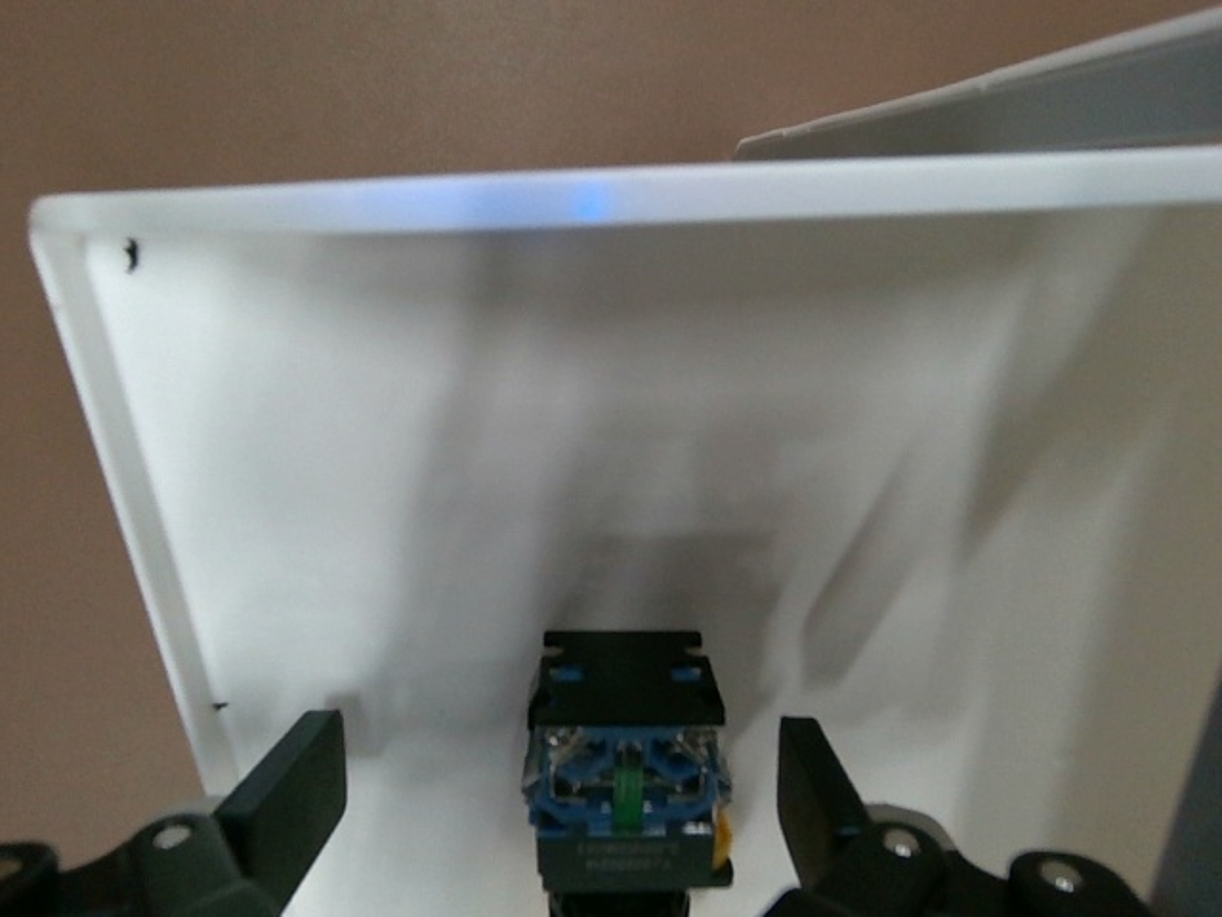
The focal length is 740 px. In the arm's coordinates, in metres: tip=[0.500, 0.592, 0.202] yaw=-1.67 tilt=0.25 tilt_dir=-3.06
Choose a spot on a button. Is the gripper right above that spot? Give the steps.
Button: pixel (629, 784)
Spot straight below the gripper: (567, 730)
Gap right in the image ≈ 0.011 m
Gap up in the image ≈ 0.016 m (measured parallel to the ground, though from here the point appears below the landing spot)
Image right, in the arm's axes = (cos(yaw), sin(yaw)) = (cos(-1.67), sin(-1.67)) = (-0.099, -0.995)
Image up, in the arm's axes = (-sin(yaw), cos(yaw)) = (0.995, -0.099)
Move = gap right × image right + gap up × image up = 0.011 × (-0.099, -0.995) + 0.016 × (0.995, -0.099) = (0.015, -0.013) m
Target = tip + move = (0.500, 0.592) + (0.015, -0.013) = (0.515, 0.579) m
Length of the move = √(0.015² + (-0.013)²) = 0.01985 m
Lined up (within 0.02 m)? 0.01985 < 0.02, so yes
